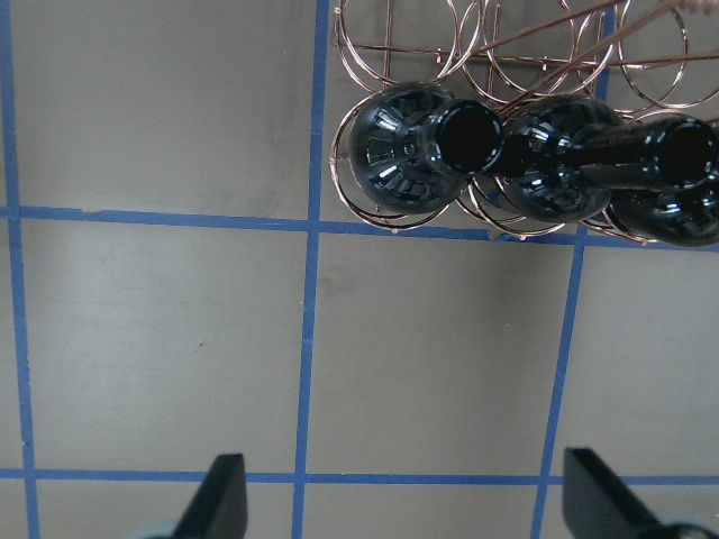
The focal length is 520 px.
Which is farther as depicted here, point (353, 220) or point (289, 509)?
point (289, 509)

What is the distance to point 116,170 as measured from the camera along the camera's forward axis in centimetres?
42.5

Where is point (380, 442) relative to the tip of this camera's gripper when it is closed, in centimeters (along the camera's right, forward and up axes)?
(0.6, 33.0, -10.5)

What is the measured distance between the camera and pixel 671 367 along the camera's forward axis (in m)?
0.49

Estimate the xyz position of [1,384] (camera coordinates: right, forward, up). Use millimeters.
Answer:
(-315, 455, -101)

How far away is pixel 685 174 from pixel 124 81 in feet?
1.29

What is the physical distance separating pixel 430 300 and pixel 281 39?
24.9 cm

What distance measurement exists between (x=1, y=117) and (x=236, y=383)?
0.29m

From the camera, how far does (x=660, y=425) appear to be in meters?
0.51

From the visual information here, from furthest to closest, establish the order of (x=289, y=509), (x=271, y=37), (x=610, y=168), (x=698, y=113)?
(x=289, y=509), (x=698, y=113), (x=271, y=37), (x=610, y=168)

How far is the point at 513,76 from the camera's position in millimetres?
431

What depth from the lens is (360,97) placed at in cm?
42.6

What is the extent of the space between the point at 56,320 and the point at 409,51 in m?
0.37

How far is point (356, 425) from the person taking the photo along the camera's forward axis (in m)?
0.48

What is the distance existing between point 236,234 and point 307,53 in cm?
15.8

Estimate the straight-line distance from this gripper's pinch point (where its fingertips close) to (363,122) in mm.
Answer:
178

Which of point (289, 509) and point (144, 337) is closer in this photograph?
point (144, 337)

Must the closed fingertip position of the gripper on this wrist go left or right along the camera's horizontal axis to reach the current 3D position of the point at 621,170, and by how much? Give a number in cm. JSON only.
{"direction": "right", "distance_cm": 9.8}

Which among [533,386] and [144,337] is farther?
[533,386]

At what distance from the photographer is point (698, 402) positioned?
19.86 inches

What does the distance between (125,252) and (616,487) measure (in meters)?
0.41

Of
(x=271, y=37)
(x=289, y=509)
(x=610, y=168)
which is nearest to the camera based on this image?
(x=610, y=168)

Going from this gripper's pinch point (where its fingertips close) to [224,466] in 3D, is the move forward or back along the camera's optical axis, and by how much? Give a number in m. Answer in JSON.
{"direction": "back", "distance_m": 0.026}

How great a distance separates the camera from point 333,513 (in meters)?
0.50

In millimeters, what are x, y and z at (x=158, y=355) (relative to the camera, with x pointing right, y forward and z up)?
(-178, 459, -75)

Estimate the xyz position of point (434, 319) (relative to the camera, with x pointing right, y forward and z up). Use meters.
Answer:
(0.065, 0.469, -0.045)

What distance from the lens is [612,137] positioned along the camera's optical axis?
23.0cm
